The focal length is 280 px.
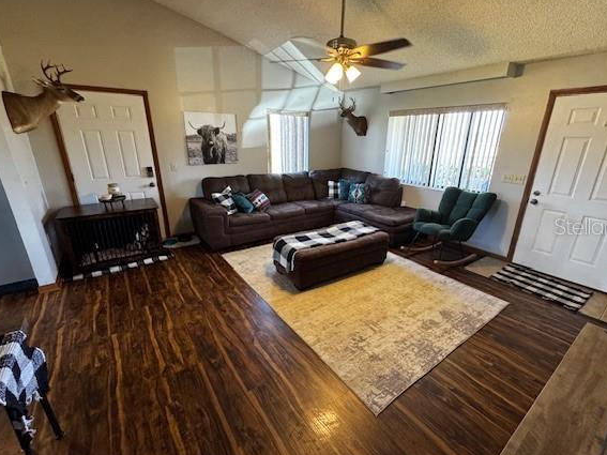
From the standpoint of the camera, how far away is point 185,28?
394 cm

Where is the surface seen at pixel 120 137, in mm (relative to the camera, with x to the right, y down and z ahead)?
(-2444, -1208, 3808)

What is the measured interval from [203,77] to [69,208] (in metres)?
2.55

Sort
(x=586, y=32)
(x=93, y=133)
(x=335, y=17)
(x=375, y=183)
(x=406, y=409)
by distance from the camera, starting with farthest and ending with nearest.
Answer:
(x=375, y=183)
(x=93, y=133)
(x=335, y=17)
(x=586, y=32)
(x=406, y=409)

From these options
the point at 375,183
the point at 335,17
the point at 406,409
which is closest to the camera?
the point at 406,409

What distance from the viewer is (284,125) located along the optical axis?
17.1 feet

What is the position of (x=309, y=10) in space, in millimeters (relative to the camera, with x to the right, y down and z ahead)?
(79, -2410, 3064)

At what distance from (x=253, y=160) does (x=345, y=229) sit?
7.66 feet

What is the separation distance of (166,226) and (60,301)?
1741mm

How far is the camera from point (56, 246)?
3.65 metres

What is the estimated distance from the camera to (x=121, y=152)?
12.6 feet

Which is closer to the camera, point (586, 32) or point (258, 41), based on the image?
point (586, 32)

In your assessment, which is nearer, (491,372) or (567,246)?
(491,372)

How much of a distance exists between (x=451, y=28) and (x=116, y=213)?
425cm

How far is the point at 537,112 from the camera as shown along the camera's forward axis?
10.2ft

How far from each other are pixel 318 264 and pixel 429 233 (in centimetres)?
173

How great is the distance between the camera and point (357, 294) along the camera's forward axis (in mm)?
2893

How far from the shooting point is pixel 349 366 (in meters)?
2.02

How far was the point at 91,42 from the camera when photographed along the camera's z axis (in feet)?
11.3

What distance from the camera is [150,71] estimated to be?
12.6ft

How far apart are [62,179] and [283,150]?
10.7ft

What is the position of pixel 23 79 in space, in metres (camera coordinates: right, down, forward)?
(-3.16, -1.67, 3.25)

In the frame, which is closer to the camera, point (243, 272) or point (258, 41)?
point (243, 272)
